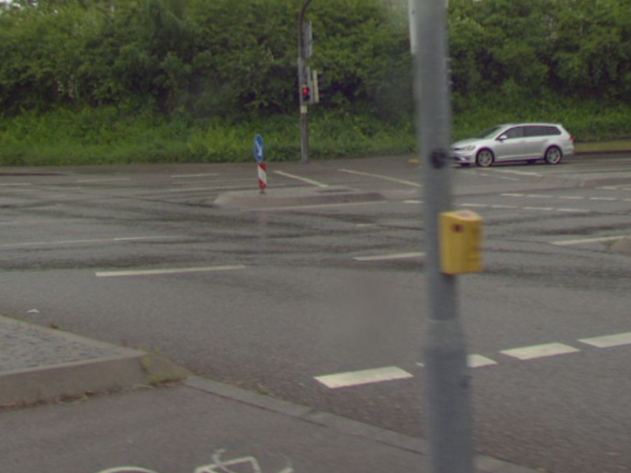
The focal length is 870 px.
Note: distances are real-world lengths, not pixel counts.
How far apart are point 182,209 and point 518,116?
993 inches

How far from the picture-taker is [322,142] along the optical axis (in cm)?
3643

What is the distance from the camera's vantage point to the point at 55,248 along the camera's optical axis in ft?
39.4

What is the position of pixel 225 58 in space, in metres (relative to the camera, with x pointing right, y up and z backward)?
(-4.11, 7.87, -39.18)

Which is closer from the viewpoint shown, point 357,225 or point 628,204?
point 357,225

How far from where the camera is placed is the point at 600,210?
15.1m

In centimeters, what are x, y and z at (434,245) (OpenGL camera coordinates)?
(156, -11, -1153)

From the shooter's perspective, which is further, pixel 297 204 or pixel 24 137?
pixel 24 137

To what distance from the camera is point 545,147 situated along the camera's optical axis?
98.1ft

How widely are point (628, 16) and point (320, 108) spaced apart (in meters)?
15.3

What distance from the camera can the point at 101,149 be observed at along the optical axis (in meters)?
37.7

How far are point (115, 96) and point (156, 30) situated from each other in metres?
4.26

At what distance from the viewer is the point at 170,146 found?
119 ft

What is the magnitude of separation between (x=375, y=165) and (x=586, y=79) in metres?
14.2

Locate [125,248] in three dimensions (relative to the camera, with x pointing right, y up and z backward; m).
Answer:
(-2.57, -0.14, -11.93)

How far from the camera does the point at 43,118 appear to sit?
42455mm

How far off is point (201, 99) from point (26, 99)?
379 inches

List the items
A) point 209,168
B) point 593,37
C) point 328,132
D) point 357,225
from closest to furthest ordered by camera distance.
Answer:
point 357,225 → point 209,168 → point 328,132 → point 593,37

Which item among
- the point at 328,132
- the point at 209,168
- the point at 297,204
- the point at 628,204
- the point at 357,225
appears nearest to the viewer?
the point at 357,225

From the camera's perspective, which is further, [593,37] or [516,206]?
[593,37]

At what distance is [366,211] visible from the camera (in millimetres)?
16348

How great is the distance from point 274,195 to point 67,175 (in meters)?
15.2

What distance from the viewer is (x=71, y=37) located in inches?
1680
